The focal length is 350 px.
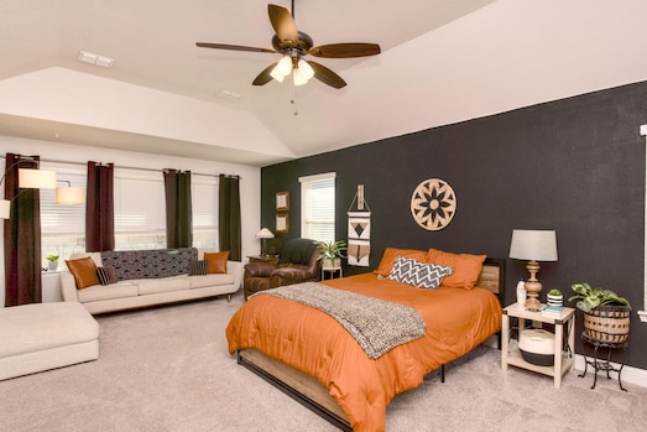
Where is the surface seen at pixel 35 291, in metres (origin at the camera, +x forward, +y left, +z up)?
(5.04, 3.97, -1.05)

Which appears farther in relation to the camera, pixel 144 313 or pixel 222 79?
pixel 144 313

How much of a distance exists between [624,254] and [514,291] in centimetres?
104

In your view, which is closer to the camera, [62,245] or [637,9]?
[637,9]

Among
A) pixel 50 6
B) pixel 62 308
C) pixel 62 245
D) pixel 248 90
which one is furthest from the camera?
pixel 62 245

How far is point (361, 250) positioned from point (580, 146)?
3040 mm

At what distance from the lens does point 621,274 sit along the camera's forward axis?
2846 millimetres

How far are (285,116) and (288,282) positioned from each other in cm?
248

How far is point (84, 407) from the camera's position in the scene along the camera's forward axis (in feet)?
8.58

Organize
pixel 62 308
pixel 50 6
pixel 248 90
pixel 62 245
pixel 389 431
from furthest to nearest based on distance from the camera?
pixel 62 245, pixel 248 90, pixel 62 308, pixel 50 6, pixel 389 431

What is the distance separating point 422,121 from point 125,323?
183 inches

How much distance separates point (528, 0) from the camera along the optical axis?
247 centimetres

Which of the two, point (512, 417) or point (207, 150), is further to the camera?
point (207, 150)

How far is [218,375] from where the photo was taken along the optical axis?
3.08 metres

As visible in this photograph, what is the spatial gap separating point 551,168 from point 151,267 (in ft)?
18.4

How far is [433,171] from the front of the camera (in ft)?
14.2

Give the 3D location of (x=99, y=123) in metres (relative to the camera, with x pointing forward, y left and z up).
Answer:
(4.37, 2.67, 1.11)

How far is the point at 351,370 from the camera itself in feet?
6.97

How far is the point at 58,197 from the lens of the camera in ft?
16.1

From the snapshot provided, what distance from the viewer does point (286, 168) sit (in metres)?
6.80

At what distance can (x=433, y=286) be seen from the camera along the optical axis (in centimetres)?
347

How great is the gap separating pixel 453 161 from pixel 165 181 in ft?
15.5

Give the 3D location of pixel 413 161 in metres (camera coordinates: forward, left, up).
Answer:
(4.55, -1.21, 0.72)
